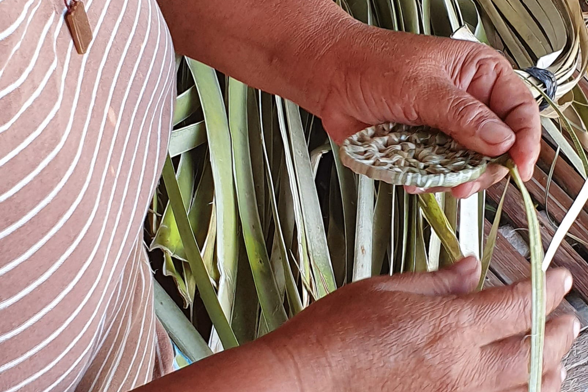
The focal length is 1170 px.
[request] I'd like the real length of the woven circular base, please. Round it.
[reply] 3 inches
